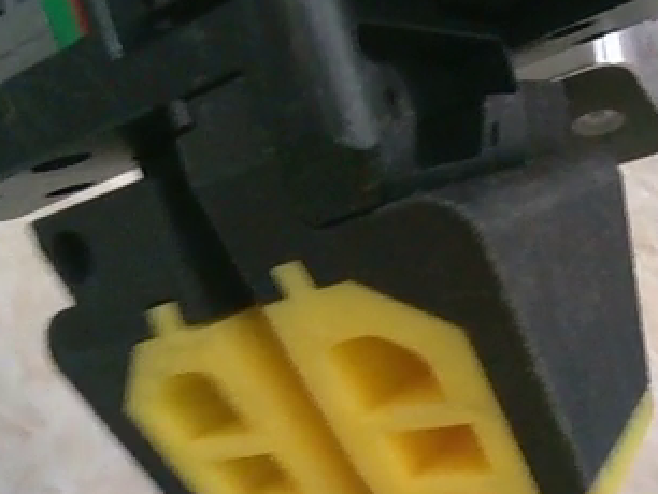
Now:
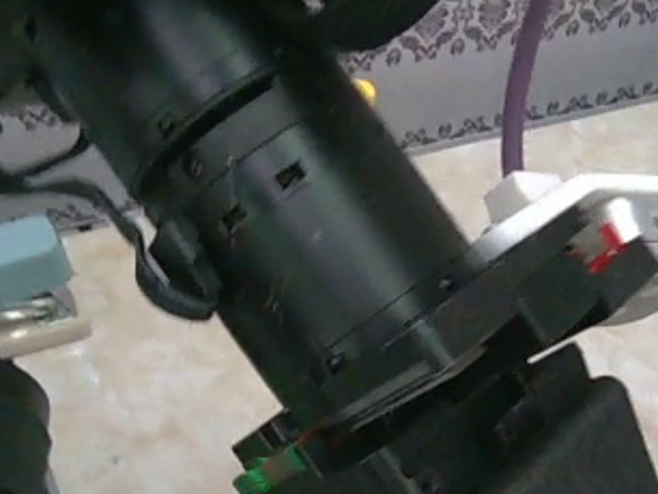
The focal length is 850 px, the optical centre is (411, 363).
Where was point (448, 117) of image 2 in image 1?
out of view
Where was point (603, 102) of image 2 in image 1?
hidden
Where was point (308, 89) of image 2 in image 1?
moved
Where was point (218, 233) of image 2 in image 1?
moved
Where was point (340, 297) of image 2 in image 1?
out of view
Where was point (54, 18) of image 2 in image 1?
out of view
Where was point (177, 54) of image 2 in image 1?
out of view
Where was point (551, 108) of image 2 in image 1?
hidden
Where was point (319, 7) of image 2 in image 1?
out of view
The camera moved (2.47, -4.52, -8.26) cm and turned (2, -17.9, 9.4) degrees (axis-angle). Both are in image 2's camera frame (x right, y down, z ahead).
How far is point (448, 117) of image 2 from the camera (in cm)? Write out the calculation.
In image 1: out of view, so can't triangulate
Depth: about 73.7 cm
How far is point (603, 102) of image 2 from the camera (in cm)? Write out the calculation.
In image 1: hidden, so can't triangulate
Depth: about 82.7 cm
